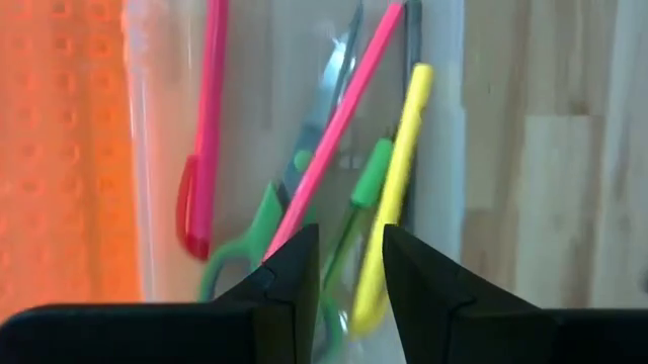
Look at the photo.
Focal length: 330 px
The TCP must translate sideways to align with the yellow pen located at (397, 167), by 2 cm to the right.
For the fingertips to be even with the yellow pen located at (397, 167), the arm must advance 5 cm.
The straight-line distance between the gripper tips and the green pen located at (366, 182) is 5 cm.
